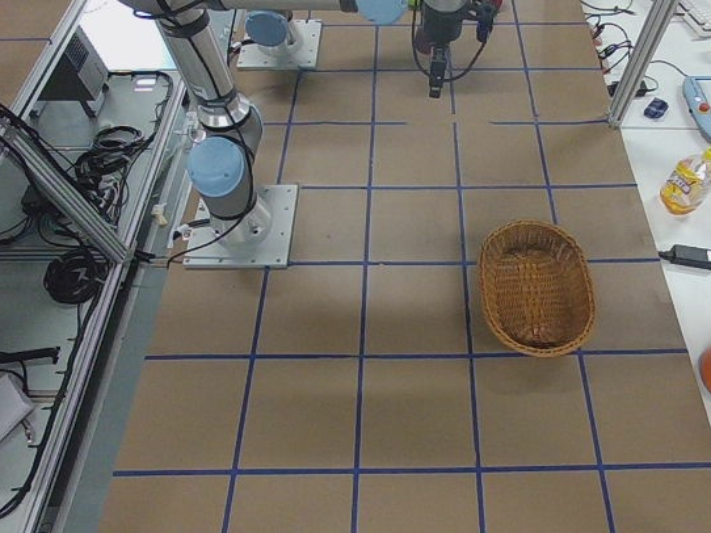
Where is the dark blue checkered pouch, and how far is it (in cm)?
(656, 108), 152.4 cm
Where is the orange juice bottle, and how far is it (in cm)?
(690, 179), 125.9 cm
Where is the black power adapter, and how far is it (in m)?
(702, 257), 1.255 m
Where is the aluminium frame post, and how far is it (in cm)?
(667, 5), 109.7 cm
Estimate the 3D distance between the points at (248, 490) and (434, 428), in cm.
38.1
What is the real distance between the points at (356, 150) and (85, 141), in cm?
170.7
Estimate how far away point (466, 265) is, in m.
1.180
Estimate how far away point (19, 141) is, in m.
1.448
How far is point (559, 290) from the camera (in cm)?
112.0
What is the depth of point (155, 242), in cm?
219.1
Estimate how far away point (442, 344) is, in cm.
107.6
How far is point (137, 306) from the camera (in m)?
2.042
